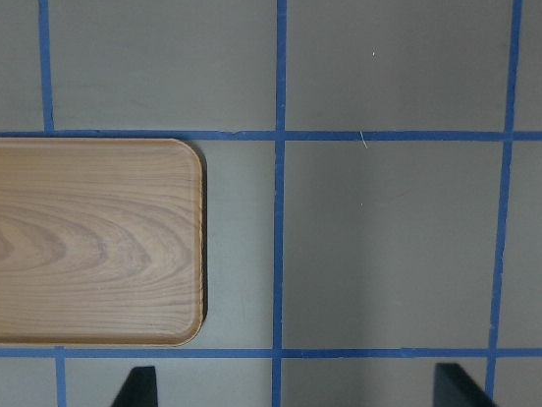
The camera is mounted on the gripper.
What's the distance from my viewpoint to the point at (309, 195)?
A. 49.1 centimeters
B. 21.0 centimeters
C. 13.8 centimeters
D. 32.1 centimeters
A
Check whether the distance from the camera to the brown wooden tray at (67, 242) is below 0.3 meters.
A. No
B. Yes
A
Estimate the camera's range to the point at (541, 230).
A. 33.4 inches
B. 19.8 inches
B
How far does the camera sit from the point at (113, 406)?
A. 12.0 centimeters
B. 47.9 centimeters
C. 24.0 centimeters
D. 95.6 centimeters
A
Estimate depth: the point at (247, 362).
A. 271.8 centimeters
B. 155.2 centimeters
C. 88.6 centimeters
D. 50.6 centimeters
D
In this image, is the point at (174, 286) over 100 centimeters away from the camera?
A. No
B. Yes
A
